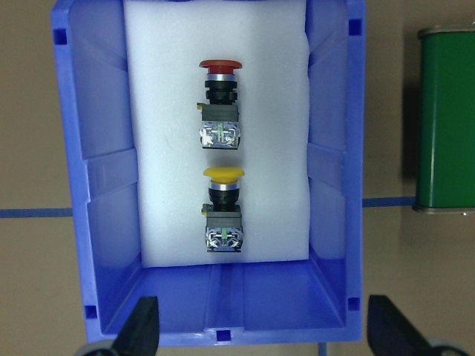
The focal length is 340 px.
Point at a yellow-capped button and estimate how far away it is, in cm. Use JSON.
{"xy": [221, 174], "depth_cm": 31.4}
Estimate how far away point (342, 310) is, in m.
0.255
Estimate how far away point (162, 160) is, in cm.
33.9
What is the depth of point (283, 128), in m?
0.335
